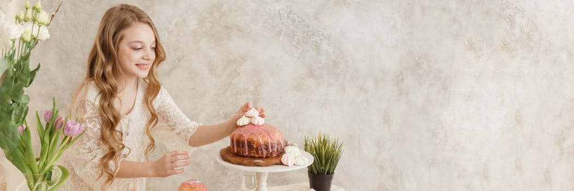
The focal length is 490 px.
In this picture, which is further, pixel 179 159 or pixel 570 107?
pixel 570 107

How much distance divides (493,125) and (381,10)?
0.88m

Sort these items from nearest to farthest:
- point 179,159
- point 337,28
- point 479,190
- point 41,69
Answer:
1. point 179,159
2. point 41,69
3. point 337,28
4. point 479,190

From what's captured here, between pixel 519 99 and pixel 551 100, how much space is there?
0.70ft

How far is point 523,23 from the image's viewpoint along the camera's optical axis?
2.45 m

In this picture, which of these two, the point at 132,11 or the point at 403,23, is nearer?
the point at 132,11

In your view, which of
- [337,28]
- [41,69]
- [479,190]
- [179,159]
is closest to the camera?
[179,159]

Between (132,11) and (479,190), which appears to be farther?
(479,190)

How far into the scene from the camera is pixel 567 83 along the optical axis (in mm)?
2604

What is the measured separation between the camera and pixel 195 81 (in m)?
1.97

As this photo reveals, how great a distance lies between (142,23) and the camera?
1470 millimetres

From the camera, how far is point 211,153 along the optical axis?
204 centimetres

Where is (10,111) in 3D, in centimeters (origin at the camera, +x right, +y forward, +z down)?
(-55, 97, 3)

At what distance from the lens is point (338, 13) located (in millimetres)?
2146

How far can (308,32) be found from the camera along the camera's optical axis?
2.11 m

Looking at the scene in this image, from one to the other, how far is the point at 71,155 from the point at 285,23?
1.00 meters

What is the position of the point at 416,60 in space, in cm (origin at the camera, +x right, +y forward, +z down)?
(61, 231, -16)

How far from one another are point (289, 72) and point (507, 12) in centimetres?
115

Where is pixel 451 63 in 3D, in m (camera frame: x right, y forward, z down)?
(0.79, 2.37, -0.15)

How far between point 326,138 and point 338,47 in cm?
44

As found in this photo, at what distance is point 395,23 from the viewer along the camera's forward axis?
2254mm

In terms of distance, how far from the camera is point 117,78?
1.52 m

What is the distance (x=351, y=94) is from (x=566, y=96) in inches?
49.2
